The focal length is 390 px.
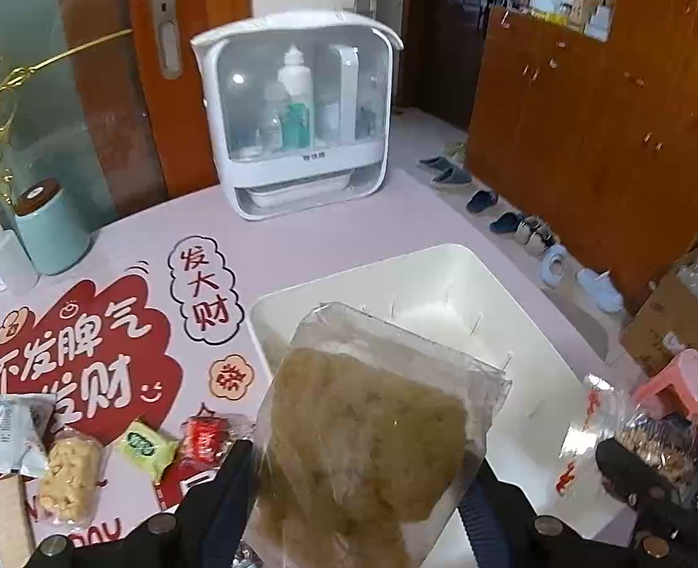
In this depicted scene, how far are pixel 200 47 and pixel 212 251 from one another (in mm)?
294

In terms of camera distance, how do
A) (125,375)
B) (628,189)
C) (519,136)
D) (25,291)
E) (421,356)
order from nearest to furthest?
(421,356)
(125,375)
(25,291)
(628,189)
(519,136)

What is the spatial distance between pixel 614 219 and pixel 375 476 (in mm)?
1853

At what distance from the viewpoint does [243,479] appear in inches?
3.41

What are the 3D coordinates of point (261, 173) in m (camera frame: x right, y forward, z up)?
(-0.119, 0.522, 0.156)

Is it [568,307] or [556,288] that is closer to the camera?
[568,307]

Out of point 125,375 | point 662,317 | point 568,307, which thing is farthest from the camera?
point 662,317

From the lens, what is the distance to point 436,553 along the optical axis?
0.270 meters

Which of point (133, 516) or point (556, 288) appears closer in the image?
point (133, 516)

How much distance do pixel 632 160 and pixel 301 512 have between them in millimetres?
1802

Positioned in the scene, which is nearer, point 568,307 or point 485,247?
point 485,247

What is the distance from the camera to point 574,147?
1.539 metres

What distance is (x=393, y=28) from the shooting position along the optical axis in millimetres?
2672

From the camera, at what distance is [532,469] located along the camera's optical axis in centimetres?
32.4

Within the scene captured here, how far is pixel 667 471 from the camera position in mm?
124

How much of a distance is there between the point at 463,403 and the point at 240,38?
1.664ft

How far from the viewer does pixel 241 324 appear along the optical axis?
450mm

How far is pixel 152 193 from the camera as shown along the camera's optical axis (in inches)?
26.42

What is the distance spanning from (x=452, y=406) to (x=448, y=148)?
2.648 metres

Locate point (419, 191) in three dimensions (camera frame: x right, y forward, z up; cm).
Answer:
(12.2, 67.1, 16.5)

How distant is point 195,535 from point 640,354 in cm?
174.9

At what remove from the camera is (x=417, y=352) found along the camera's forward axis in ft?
0.347

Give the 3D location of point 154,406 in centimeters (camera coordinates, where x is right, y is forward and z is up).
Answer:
(-21.0, 36.8, -12.5)
